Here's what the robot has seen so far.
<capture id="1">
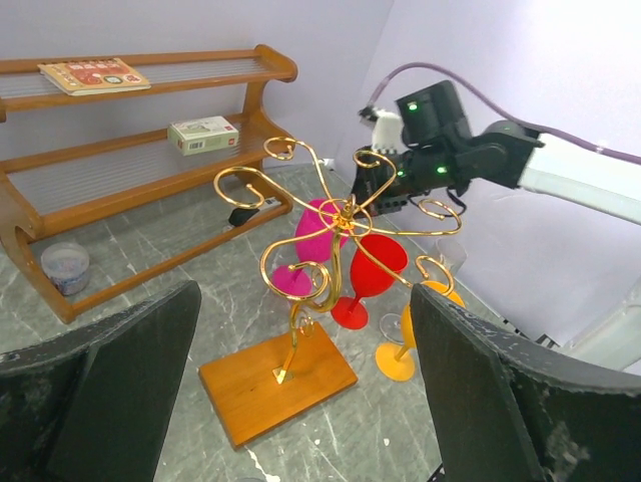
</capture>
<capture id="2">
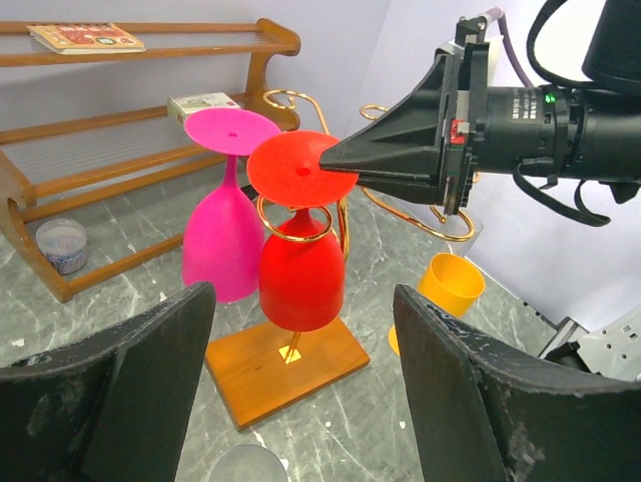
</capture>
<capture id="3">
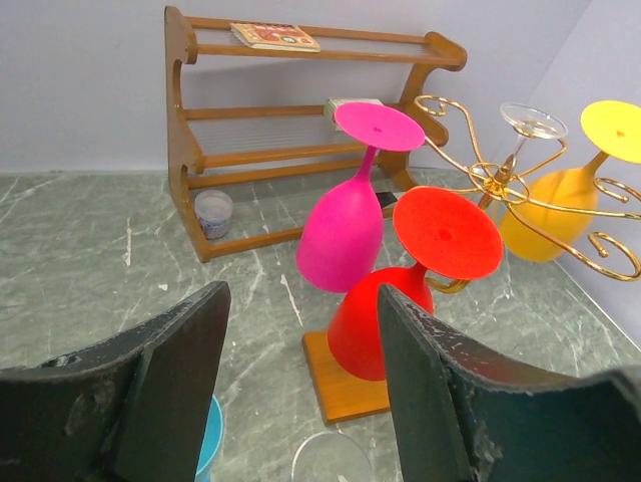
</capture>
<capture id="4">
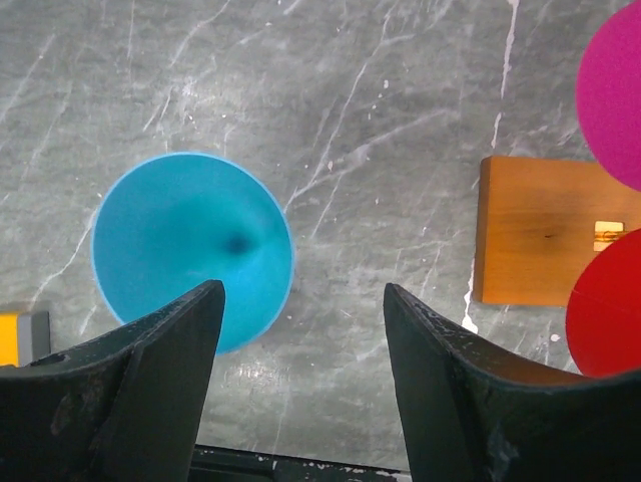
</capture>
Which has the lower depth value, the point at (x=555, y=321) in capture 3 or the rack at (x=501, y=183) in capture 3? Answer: rack at (x=501, y=183) in capture 3
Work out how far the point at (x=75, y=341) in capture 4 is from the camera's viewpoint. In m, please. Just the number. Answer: 0.318
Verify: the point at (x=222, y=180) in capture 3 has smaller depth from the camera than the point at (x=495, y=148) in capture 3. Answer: yes
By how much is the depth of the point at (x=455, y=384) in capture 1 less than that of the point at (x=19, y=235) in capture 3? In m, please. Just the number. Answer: 0.457
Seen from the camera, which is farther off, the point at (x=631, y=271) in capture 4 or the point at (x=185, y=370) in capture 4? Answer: point at (x=631, y=271) in capture 4
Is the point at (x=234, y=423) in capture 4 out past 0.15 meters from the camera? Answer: yes
